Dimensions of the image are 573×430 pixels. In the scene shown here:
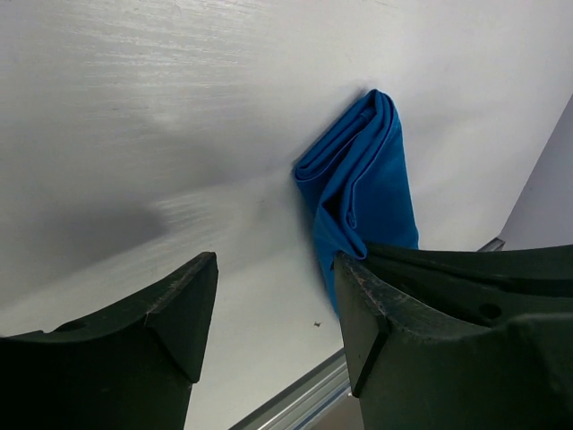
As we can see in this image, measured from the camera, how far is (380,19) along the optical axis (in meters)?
0.184

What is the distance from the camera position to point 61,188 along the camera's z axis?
0.392ft

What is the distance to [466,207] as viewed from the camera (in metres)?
0.445

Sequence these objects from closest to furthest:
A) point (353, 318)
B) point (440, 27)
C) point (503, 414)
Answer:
1. point (503, 414)
2. point (353, 318)
3. point (440, 27)

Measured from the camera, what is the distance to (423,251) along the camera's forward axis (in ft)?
0.612

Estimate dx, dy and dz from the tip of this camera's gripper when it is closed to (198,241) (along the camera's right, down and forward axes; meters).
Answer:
(-0.039, -0.006, 0.023)

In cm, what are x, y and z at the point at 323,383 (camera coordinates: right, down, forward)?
(3.7, 17.6, 37.5)

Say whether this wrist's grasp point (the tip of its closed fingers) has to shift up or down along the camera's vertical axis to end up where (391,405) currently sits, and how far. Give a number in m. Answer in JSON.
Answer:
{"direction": "down", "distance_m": 0.021}

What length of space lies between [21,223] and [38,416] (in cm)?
9.2

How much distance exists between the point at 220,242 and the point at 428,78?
0.183m

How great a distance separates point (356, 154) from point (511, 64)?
0.253 m

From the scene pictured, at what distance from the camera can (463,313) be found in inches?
6.48

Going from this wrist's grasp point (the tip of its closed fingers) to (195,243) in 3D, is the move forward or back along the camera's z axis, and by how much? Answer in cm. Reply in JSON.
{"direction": "forward", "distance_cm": 2.2}

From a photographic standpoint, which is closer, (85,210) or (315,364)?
(85,210)

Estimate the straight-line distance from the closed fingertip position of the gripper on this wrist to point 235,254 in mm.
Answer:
51

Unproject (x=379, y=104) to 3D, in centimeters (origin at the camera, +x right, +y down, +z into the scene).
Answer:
(5.0, -6.4, 19.3)

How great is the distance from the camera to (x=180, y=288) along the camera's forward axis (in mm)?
99

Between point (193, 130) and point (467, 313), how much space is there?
5.80 inches

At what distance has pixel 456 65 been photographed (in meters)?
0.260

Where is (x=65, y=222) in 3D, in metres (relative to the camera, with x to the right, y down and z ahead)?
(-0.081, 0.001, 0.126)

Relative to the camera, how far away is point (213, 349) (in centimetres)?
22.2

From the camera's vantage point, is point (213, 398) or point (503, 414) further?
point (213, 398)

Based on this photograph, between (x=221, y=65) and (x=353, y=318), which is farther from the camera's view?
(x=221, y=65)

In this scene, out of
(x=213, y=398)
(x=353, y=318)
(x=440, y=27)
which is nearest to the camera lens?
(x=353, y=318)

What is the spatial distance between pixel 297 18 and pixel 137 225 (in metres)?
0.112

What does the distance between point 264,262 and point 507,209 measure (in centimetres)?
57.1

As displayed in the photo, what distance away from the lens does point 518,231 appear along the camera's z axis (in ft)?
2.248
